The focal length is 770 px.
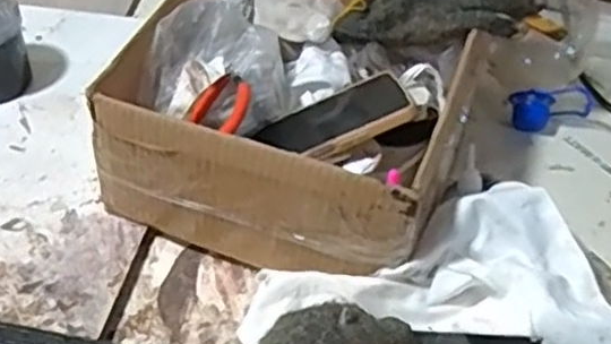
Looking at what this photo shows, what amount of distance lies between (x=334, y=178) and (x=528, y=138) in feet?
0.966

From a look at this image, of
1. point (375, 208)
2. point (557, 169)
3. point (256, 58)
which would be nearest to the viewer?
point (375, 208)

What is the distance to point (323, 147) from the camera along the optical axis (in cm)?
57.8

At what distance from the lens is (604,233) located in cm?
65.7

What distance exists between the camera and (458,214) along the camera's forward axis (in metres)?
0.553

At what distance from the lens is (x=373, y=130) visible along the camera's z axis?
58.0 cm

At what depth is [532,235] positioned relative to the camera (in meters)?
0.539

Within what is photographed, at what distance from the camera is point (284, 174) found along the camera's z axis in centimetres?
52.5

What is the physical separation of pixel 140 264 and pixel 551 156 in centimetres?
37.8

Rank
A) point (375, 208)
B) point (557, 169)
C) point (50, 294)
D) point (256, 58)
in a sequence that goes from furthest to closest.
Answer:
point (557, 169), point (256, 58), point (50, 294), point (375, 208)

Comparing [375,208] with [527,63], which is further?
[527,63]

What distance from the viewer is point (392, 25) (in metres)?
0.670

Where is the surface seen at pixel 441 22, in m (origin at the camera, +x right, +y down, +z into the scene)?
(0.112, -0.124, 0.650)

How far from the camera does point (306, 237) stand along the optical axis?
1.807ft

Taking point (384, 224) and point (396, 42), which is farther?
point (396, 42)

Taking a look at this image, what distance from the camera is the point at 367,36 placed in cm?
67.2

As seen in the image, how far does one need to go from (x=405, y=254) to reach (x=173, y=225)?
7.43 inches

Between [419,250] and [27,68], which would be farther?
[27,68]

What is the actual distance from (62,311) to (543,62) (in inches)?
19.55

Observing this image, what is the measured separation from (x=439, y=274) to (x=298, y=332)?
185mm

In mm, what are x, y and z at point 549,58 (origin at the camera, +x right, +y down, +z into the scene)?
(227, -107, 747)

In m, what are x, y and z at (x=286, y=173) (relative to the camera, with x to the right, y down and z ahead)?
(-0.013, 0.001, 0.523)

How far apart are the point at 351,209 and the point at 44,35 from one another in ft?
1.538
